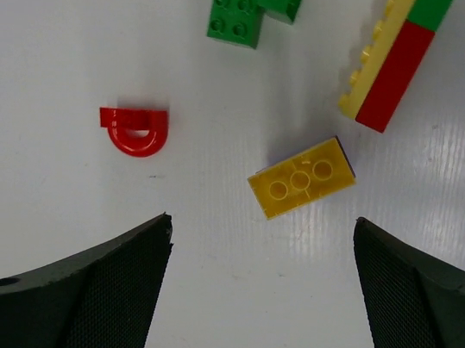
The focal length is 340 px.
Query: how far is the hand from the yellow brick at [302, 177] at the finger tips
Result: Around 7.2 cm
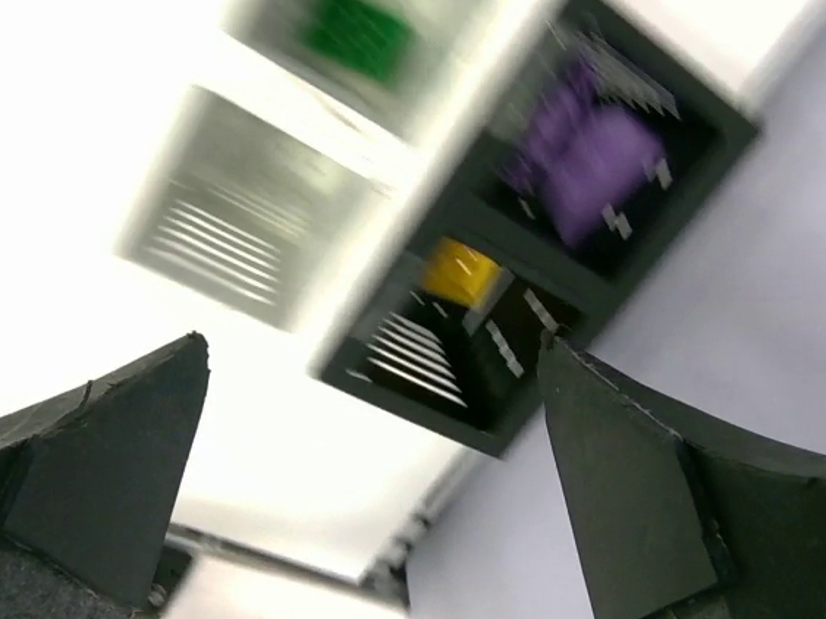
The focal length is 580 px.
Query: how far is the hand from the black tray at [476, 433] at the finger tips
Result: Around 14.0 cm
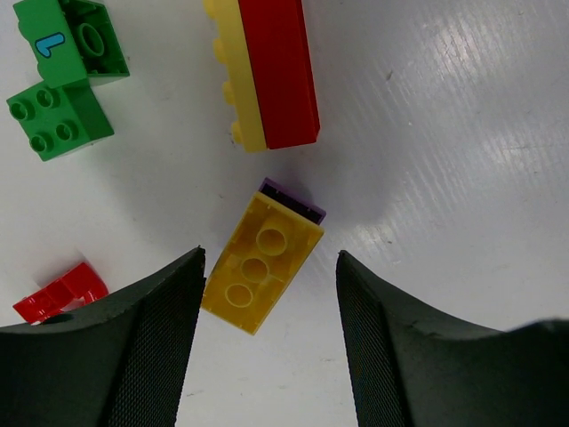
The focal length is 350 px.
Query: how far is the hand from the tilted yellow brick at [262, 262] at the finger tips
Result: Around 0.5 cm
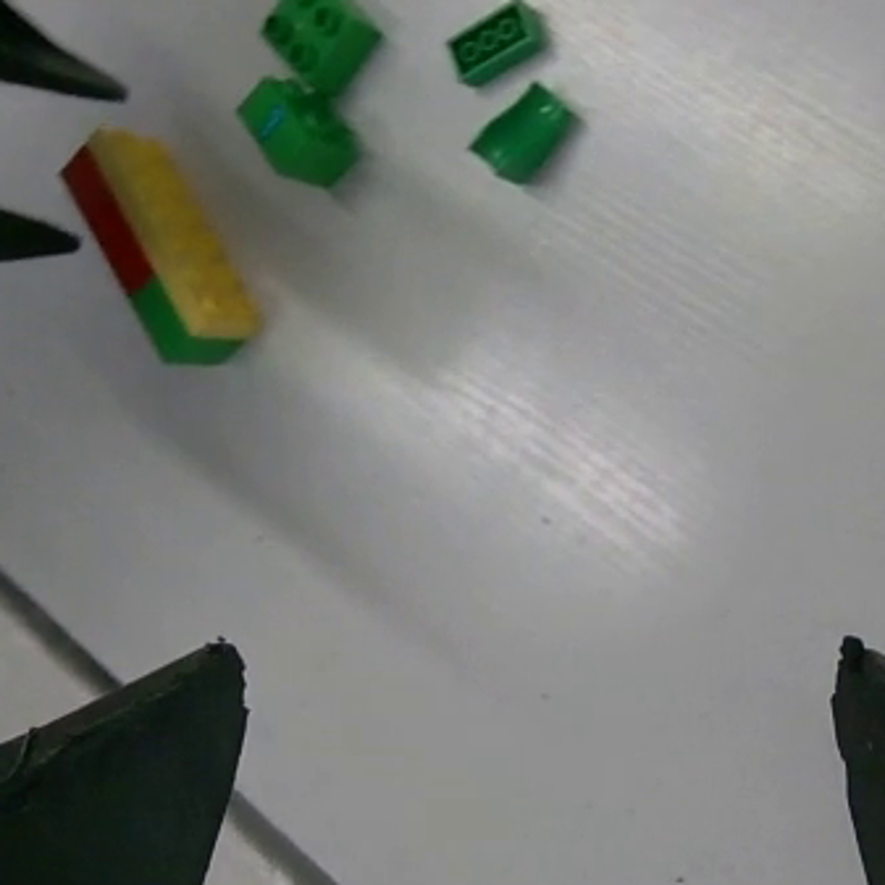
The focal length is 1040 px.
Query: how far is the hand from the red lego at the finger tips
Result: Around 35.5 cm
